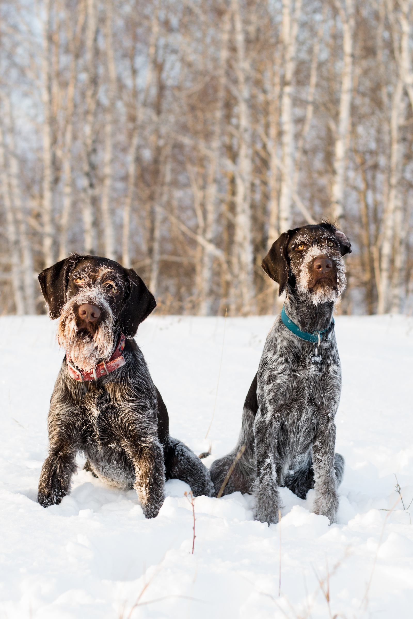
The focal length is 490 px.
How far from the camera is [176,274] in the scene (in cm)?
2145

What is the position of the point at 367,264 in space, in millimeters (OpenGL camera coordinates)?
(6856, 1921, -20750)

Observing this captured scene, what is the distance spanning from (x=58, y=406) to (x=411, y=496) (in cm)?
247

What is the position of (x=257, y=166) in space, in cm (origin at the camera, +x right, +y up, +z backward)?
(196, 549, -1866)

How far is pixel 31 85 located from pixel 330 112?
907cm

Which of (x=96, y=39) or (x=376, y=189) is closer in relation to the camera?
(x=96, y=39)

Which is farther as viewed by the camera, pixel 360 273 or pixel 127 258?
pixel 360 273

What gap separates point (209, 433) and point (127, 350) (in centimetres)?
169

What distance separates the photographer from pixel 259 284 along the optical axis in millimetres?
18781

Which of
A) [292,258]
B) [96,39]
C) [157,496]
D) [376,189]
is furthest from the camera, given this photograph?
[376,189]

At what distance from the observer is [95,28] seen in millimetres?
11016

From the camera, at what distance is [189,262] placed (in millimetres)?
20453

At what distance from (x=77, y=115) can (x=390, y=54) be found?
983cm

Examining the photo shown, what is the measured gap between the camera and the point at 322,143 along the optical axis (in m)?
20.7

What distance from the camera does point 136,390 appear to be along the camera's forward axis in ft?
9.75

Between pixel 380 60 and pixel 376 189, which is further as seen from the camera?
pixel 376 189

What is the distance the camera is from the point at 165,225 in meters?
21.8

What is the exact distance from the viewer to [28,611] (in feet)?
5.38

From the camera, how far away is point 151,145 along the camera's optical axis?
17.6 m

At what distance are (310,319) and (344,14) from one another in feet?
34.3

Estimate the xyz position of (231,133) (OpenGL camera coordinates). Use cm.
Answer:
(87, 622, -1722)

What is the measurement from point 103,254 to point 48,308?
15.8 meters

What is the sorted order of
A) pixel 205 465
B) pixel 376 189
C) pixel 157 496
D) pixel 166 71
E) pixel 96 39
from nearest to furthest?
1. pixel 157 496
2. pixel 205 465
3. pixel 96 39
4. pixel 166 71
5. pixel 376 189
